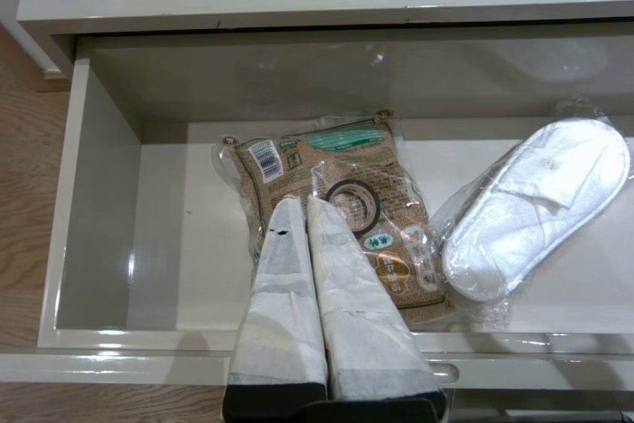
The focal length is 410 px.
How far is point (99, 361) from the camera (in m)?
0.272
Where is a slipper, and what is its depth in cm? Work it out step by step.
Position in the image: (555, 182)
Endpoints: (495, 164), (563, 240)
Size in the image = √((563 - 495)² + (240 - 164)²) = 102 px
Actual size ≈ 11.2 cm
Distance = focal length × actual size / size in the image = 410 × 11.2 / 102 = 45.0 cm
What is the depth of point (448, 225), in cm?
49.6
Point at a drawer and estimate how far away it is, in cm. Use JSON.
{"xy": [150, 266], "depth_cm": 49.8}
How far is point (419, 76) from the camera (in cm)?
42.9
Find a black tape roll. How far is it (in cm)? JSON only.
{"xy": [354, 187], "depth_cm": 45.6}
